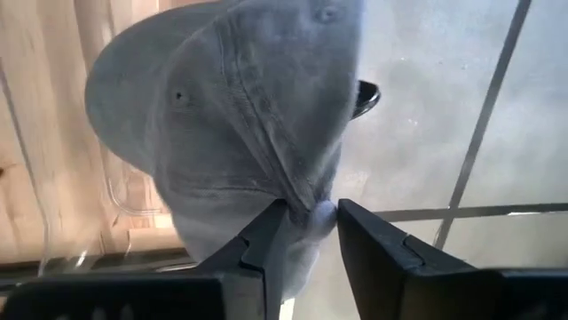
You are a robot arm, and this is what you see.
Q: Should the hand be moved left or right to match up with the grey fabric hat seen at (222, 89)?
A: left
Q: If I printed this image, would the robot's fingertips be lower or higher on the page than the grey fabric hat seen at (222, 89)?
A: Lower.
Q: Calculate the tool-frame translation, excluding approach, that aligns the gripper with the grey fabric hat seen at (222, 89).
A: 3.6 centimeters to the left / 4.3 centimeters up.
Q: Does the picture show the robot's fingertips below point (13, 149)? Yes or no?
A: Yes.
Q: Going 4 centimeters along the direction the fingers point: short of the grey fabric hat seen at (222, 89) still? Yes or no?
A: No.
